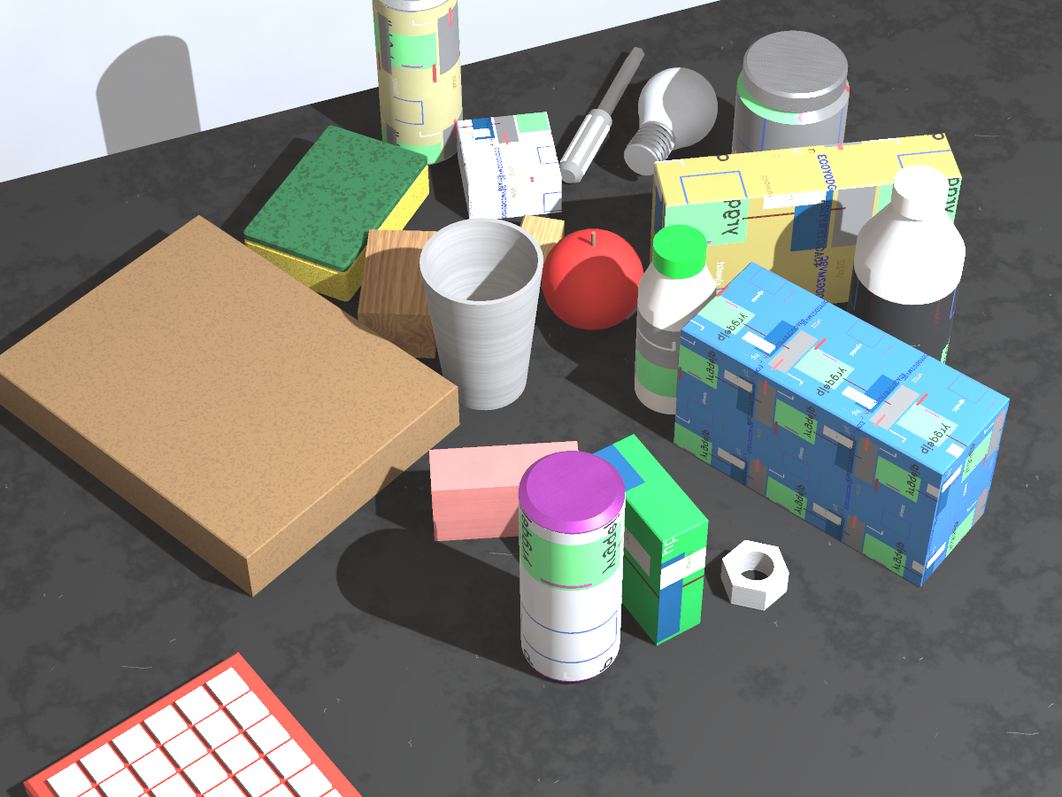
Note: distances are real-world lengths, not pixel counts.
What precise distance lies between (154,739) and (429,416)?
249mm

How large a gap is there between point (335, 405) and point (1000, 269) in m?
0.429

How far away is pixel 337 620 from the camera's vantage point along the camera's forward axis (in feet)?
4.027

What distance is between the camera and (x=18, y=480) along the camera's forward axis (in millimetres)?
1296

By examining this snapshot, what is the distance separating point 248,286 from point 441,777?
34.6 cm

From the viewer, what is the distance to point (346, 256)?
4.495ft

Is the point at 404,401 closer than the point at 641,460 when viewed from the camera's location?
No

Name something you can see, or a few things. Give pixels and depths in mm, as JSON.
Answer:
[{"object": "screwdriver", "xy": [596, 124], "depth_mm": 1471}, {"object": "cup", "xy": [483, 329], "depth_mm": 1266}]

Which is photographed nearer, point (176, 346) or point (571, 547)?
point (571, 547)

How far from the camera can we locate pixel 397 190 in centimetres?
140.9

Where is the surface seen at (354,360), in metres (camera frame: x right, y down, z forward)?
(-0.102, -0.022, 1.309)

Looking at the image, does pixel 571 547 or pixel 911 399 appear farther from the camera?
pixel 911 399

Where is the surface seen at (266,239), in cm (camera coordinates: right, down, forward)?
(-16.2, -9.7, 138.1)

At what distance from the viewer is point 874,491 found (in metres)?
1.213

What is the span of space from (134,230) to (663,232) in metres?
0.370

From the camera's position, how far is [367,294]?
1342 mm

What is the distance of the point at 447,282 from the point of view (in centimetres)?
131.1

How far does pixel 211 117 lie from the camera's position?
5.916ft
